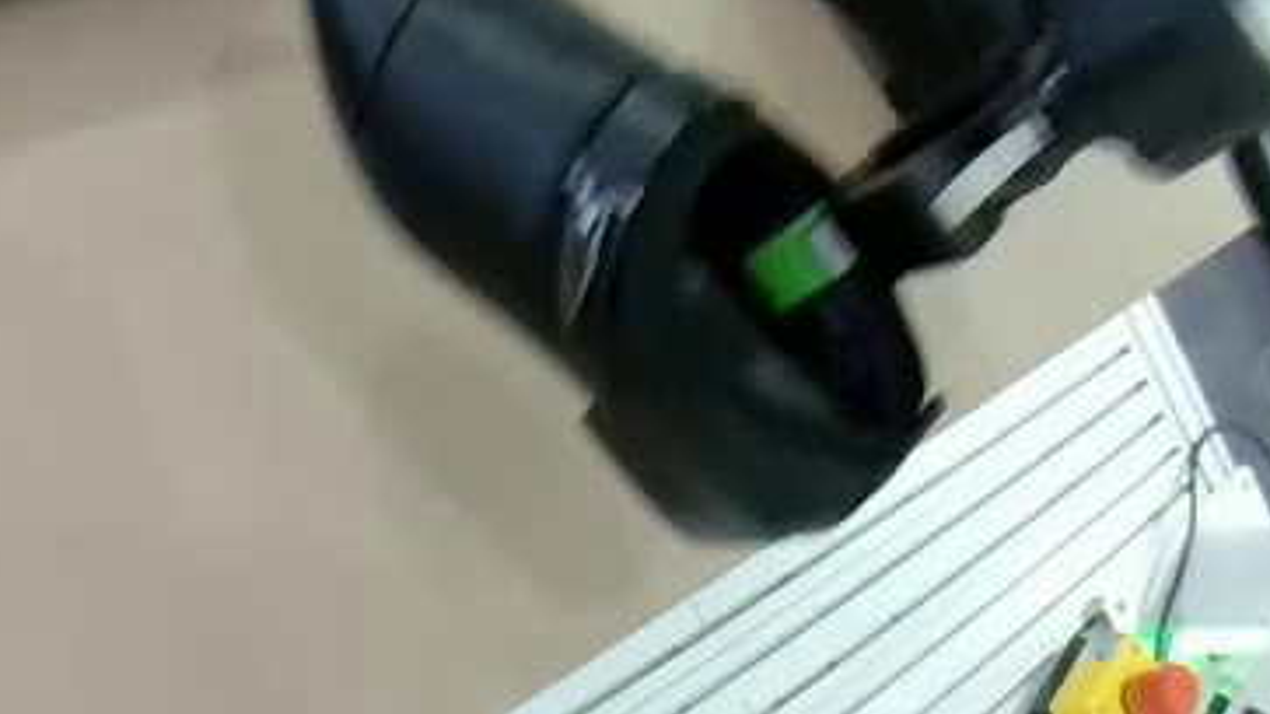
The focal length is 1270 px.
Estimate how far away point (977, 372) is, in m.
0.663
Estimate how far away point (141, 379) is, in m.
0.480
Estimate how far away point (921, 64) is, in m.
0.635
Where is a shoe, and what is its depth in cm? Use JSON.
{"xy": [589, 187], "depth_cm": 35.2}
